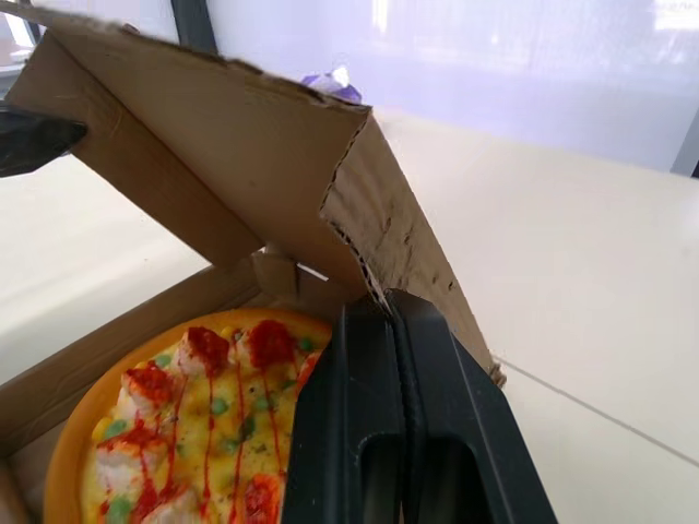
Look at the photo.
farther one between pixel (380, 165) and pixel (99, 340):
pixel (99, 340)
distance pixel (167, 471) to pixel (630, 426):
9.5 inches
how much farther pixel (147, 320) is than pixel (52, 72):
3.1 inches
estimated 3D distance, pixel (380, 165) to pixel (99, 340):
9.3 inches
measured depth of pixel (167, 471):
8.0 inches
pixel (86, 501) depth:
7.7 inches
